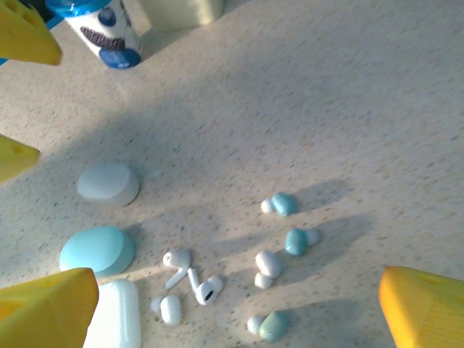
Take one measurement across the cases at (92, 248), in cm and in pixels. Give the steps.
Real size ~ 6.0 cm
Opposite edges: (65, 244), (133, 256)
Apparent size = sqrt((133 - 65)**2 + (256 - 244)**2) = 69 px
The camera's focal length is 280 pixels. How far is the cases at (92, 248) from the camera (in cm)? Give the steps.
Distance from the camera = focal length * real size / apparent size = 280 * 6.0 / 69 = 24.3 cm
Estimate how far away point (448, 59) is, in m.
0.285
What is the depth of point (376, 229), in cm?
21.5
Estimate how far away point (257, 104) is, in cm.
31.2
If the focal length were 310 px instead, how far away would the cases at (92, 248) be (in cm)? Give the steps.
Distance from the camera = focal length * real size / apparent size = 310 * 6.0 / 69 = 27.0 cm
